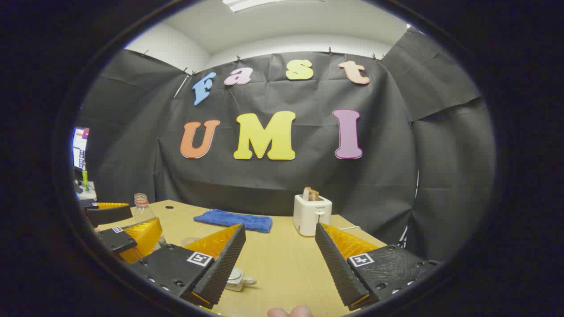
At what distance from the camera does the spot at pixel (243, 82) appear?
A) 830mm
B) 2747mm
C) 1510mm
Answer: A)
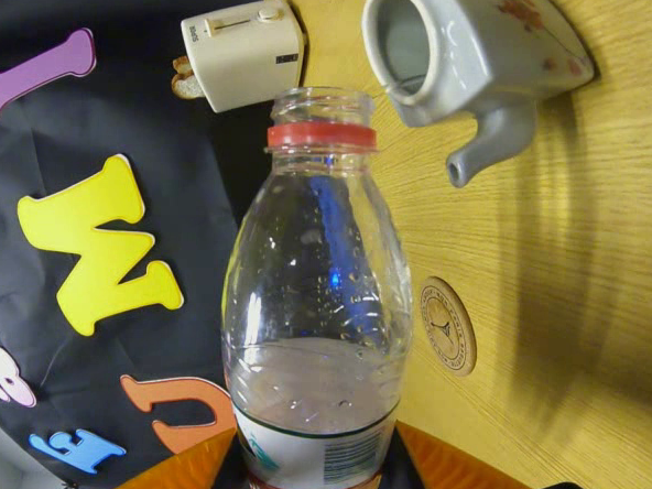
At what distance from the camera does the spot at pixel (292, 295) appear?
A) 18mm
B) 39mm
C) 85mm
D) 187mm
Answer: C)
